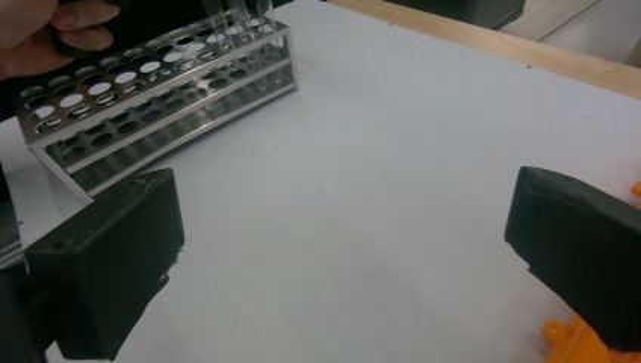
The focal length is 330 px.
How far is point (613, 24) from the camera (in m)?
1.753
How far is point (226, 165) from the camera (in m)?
0.308
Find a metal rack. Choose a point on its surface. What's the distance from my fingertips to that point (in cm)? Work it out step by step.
Where the fingertips would meet: pixel (346, 200), depth ≈ 11.2 cm
Metal rack: pixel (112, 102), depth ≈ 27.8 cm
Ahead = object depth - fingertip depth = 27.8 - 11.2 = 16.6 cm
Right of the fingertips ≈ -18.5 cm
Down from the fingertips ≈ -7.4 cm
Distance = √(ahead² + right² + down²) = √(16.6² + (-18.5)² + (-7.4)²) = 25.9 cm
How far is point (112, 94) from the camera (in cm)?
27.9
